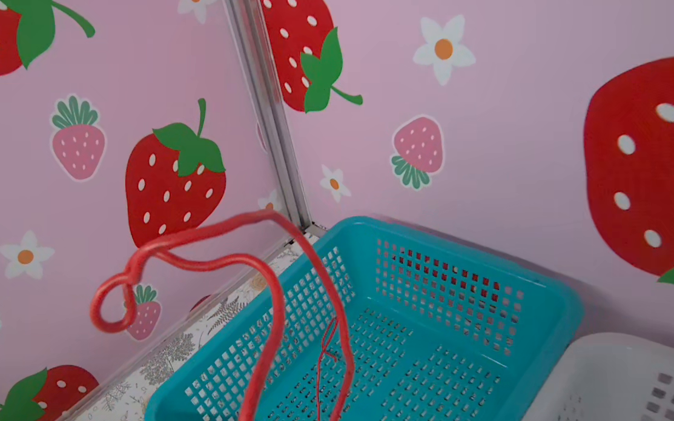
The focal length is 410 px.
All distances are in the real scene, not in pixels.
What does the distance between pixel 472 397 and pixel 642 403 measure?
0.432ft

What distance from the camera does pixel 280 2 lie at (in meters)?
0.546

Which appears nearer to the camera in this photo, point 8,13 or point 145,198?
point 8,13

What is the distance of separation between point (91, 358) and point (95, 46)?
16.42 inches

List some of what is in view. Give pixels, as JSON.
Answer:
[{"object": "red cable", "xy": [278, 316]}]

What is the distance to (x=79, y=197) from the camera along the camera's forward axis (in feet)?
1.558

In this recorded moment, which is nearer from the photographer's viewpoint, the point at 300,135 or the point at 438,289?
the point at 438,289

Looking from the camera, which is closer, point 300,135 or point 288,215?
point 300,135

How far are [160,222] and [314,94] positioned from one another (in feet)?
0.931

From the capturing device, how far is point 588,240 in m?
0.442

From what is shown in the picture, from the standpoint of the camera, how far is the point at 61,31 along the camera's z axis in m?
0.420

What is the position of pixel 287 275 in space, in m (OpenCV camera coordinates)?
(-0.062, 0.073, 0.489)

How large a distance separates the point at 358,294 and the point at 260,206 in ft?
0.809

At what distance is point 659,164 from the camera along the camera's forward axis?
37.8 cm

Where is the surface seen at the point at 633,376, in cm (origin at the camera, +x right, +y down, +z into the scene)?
(22.0, 12.2, 37.2)

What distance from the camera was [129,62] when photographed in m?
0.486

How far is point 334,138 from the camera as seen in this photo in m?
0.609

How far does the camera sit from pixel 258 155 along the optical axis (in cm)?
67.9
